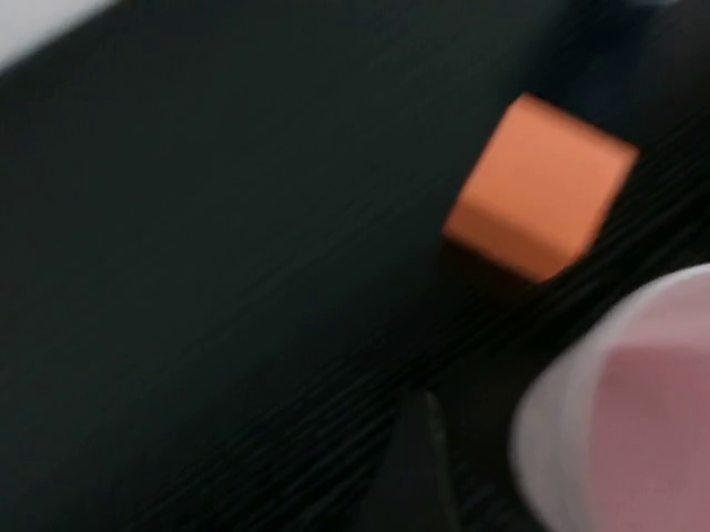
camera depth of the spot at [510, 479]	223 mm
camera-to-spot at [173, 194] distance	256 mm
depth order the orange cube at pixel [540, 186] vs the spot at [409, 215] - farther	The spot at [409, 215]
Euclidean distance the spot at [46, 290] to the orange cube at pixel [540, 186]	175 mm
